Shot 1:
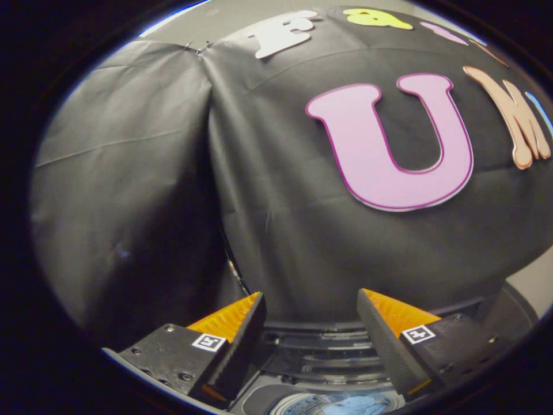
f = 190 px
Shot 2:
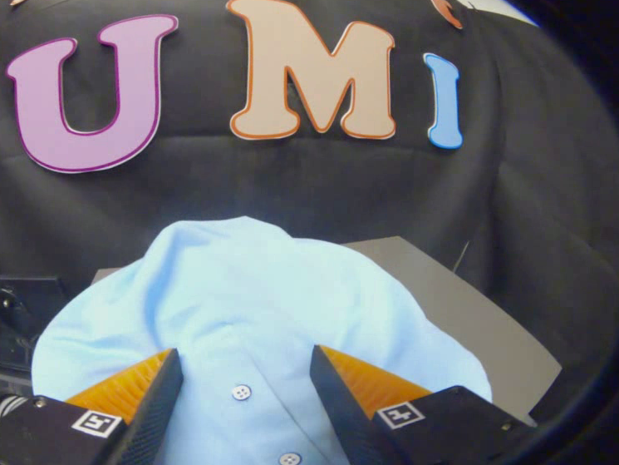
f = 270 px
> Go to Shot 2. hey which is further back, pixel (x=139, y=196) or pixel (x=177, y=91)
My answer is pixel (x=139, y=196).
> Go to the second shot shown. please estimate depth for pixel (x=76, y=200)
Its depth is about 30.9 cm.
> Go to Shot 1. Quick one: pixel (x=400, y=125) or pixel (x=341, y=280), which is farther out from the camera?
Pixel (x=341, y=280) is the farther one.
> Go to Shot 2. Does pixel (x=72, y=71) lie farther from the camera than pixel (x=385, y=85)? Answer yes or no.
no
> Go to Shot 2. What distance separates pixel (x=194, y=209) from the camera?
About 39.6 cm.
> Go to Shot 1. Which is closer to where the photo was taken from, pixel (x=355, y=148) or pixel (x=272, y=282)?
Pixel (x=355, y=148) is nearer.
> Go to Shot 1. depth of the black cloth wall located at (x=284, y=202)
Looks like 34.8 cm.
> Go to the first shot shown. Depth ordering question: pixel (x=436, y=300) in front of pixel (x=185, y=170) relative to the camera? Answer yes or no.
yes
